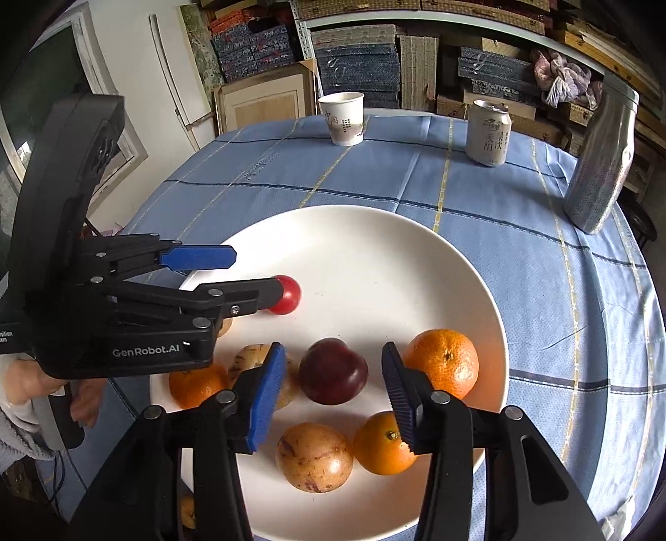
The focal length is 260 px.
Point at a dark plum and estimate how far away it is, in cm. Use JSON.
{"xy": [333, 371], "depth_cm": 12.7}
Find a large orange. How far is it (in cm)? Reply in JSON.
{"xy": [443, 362], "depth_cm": 12.1}
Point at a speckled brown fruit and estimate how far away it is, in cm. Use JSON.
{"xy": [314, 456], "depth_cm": 10.8}
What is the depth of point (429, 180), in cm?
29.0
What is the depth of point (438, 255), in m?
0.185
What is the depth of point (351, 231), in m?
0.222
